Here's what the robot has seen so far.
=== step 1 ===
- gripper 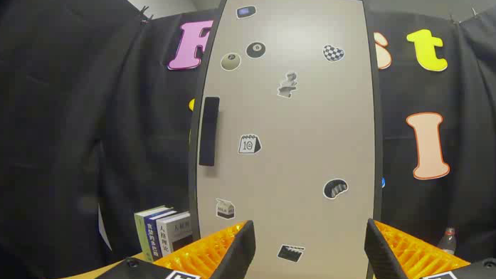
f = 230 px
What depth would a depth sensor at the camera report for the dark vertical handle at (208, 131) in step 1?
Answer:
About 458 mm
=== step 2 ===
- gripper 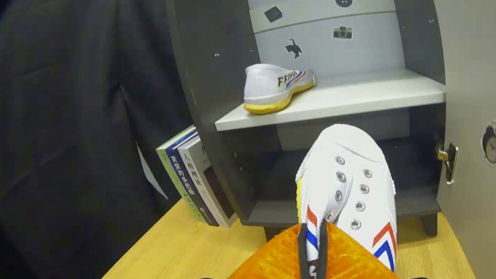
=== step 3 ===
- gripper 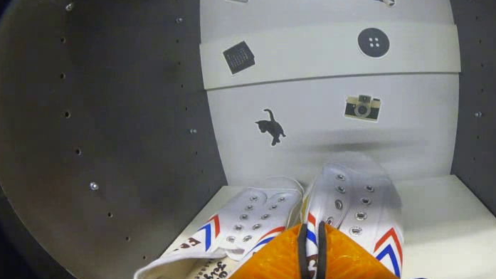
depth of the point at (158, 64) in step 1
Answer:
About 1058 mm
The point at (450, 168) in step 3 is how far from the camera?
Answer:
About 225 mm
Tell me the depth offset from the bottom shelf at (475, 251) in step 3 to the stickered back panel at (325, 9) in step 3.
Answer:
About 129 mm
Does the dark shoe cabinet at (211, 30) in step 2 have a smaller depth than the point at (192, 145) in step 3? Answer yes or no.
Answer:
No
